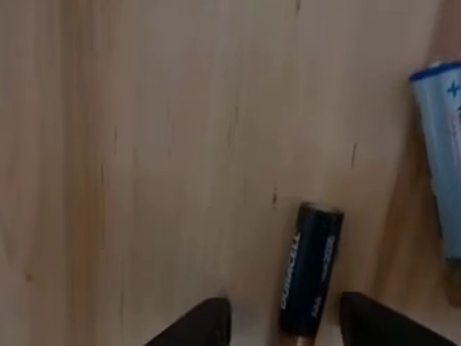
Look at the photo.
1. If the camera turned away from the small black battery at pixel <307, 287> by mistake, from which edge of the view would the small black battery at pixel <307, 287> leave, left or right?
right
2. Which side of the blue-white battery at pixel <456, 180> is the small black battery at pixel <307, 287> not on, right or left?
right
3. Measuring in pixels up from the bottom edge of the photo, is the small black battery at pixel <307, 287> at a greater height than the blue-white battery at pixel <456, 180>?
no
